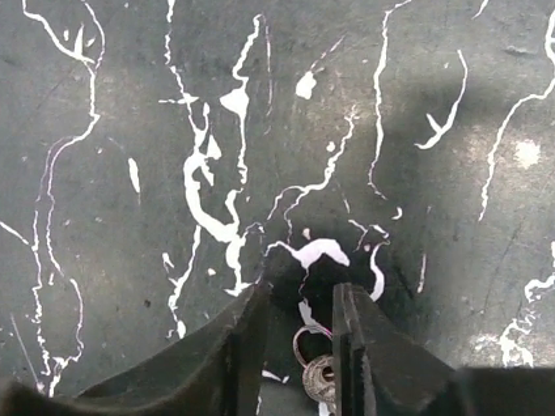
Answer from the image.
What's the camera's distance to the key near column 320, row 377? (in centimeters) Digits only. 15.4
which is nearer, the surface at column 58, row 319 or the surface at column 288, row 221 surface at column 288, row 221
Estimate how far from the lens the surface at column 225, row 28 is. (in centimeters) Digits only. 15.1
